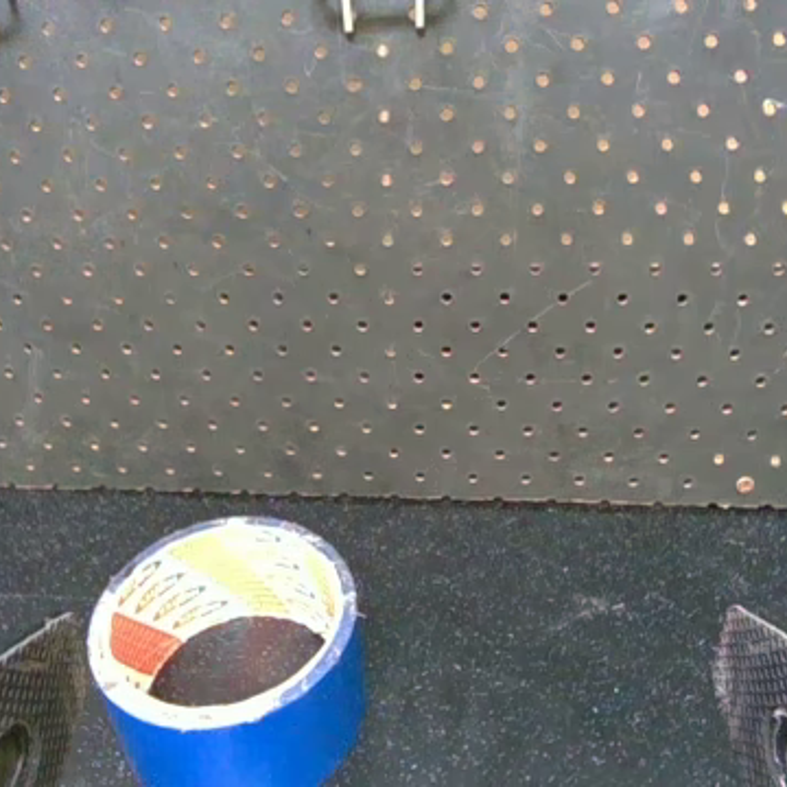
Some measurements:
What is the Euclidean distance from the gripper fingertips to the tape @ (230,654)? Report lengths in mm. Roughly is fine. 206 mm
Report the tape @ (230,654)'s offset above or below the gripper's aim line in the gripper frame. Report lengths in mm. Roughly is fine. down by 148 mm
